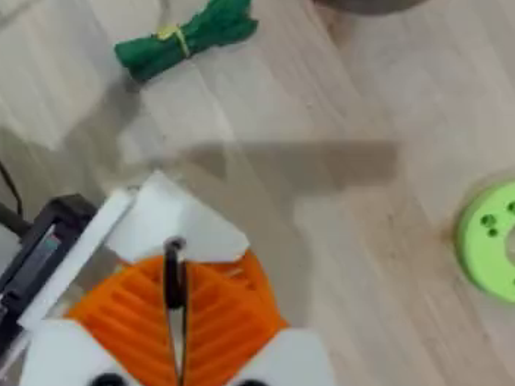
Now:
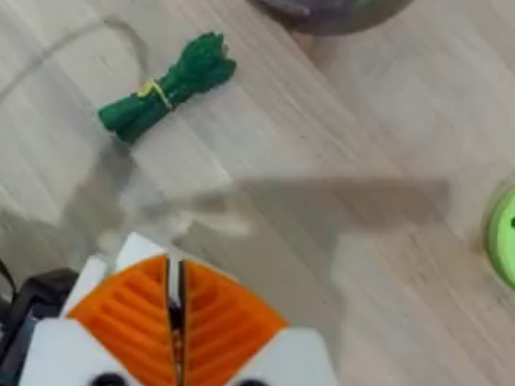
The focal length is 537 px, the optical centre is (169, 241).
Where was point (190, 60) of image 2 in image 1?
[215, 13]
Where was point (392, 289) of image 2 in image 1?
[362, 264]
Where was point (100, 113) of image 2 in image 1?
[117, 48]
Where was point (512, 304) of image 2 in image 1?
[465, 293]
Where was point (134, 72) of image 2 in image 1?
[155, 12]
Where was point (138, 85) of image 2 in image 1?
[158, 27]
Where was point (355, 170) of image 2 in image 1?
[350, 147]
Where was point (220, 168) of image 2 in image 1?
[224, 122]
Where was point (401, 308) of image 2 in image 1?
[366, 282]
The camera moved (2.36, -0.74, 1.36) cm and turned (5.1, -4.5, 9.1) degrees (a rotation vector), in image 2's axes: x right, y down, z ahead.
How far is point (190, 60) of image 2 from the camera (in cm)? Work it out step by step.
In image 1: (215, 13)
Lens distortion: small
Without the rotation = (215, 13) rotated by (-5.1, 4.5, -9.1) degrees = (223, 58)
Disparity in x = 223 − 190 = 33 px
Pixels from centre = 223 − 169 = 54 px
Depth = (focal length × move right − pixels from centre × move ahead) ÷ disparity = (537 × 2.36 − 54 × 1.36) ÷ 33 = (1267.32 − 73.44) ÷ 33 = 1193.88 ÷ 33 = 36.2 cm
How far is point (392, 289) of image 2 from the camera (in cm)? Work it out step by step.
In image 1: (362, 264)
Lens distortion: small
Without the rotation = (362, 264) rotated by (-5.1, 4.5, -9.1) degrees = (417, 278)
Disparity in x = 417 − 392 = 25 px
Pixels from centre = 417 − 169 = 248 px
Depth = (focal length × move right − pixels from centre × move ahead) ÷ disparity = (537 × 2.36 − 248 × 1.36) ÷ 25 = (1267.32 − 337.28) ÷ 25 = 930.04 ÷ 25 = 37.2 cm
